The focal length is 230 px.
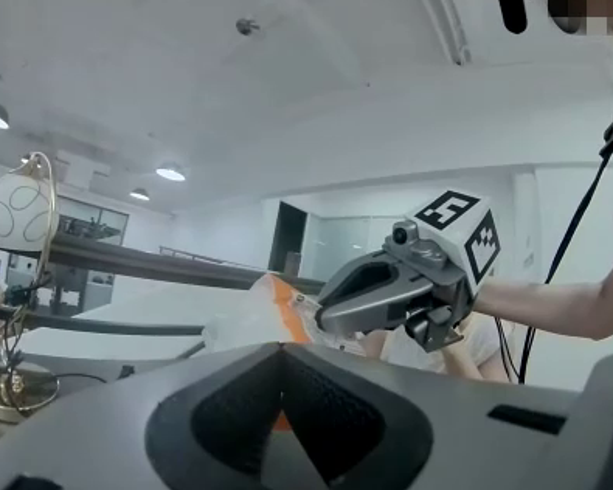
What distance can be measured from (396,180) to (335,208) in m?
2.306

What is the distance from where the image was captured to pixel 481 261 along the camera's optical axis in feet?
0.618

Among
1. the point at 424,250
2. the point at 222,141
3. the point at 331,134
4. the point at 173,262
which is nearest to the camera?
the point at 424,250

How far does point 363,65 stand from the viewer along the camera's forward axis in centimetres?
239.8

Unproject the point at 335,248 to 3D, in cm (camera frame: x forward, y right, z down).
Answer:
(473.9, 59.7, 8.1)

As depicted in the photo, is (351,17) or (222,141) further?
(222,141)

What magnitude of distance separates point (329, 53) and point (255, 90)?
1.233 meters

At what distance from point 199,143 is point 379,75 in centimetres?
333.2

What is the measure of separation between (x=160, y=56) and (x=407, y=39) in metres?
3.012

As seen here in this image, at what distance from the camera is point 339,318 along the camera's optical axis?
0.191 metres

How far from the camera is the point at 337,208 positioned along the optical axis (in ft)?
15.423

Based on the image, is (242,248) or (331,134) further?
(242,248)

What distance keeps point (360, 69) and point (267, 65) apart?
117.5 centimetres

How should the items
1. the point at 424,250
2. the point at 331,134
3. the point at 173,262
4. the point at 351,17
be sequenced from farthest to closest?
the point at 331,134 → the point at 351,17 → the point at 173,262 → the point at 424,250

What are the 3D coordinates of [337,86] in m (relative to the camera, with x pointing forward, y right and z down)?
(2.751, 0.454, -2.122)

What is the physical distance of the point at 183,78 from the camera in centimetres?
255.0

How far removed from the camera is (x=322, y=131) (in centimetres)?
295.5

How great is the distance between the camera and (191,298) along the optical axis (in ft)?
6.402

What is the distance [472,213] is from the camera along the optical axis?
188mm

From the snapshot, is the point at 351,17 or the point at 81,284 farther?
the point at 81,284

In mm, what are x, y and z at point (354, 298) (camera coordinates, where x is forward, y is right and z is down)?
(203, 42, 47)

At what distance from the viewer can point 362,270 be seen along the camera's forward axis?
0.801 feet

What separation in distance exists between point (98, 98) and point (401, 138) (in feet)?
15.273
